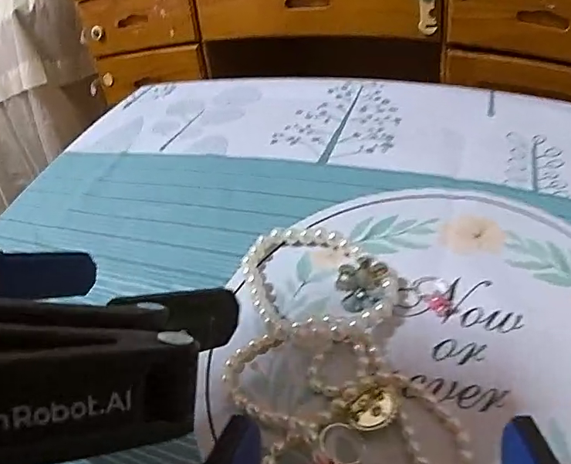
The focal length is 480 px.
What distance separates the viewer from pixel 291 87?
386mm

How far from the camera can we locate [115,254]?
0.254 meters

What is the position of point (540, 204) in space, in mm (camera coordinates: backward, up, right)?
(-229, 18, 136)

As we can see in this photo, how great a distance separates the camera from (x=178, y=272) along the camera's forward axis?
9.18 inches

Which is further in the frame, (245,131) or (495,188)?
(245,131)

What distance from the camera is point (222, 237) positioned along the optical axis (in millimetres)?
248

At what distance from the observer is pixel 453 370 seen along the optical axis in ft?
0.538

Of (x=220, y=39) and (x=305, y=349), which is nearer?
(x=305, y=349)

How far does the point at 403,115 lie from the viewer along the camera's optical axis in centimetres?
32.3

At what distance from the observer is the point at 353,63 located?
33.99 inches

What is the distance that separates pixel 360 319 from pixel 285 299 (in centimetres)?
3.7

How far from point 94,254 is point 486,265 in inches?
8.27

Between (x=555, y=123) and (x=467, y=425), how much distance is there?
248 mm

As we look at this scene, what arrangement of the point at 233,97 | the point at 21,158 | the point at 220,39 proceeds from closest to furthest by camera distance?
the point at 233,97 → the point at 220,39 → the point at 21,158

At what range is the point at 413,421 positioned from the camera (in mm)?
151

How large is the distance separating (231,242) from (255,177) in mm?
58

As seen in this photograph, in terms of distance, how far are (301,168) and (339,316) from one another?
0.393ft

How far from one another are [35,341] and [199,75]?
995mm

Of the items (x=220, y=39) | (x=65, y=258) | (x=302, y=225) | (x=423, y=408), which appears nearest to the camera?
(x=423, y=408)

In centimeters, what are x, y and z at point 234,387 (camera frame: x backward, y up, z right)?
(-17.5, -5.9, -2.1)

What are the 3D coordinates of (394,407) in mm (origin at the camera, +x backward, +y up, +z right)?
(-153, -61, 37)

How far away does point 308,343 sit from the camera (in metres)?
0.185

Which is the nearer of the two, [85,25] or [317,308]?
[317,308]
